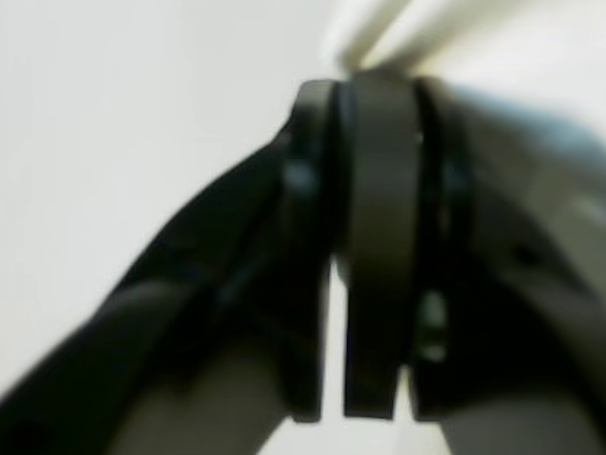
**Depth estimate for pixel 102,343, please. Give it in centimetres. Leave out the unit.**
7.6

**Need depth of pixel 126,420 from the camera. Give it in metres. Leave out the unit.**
0.067

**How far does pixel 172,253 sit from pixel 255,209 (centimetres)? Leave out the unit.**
1.2

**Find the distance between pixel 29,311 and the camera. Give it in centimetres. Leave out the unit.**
32.7

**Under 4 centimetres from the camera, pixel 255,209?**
no

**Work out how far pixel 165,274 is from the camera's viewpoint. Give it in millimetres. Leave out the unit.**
85

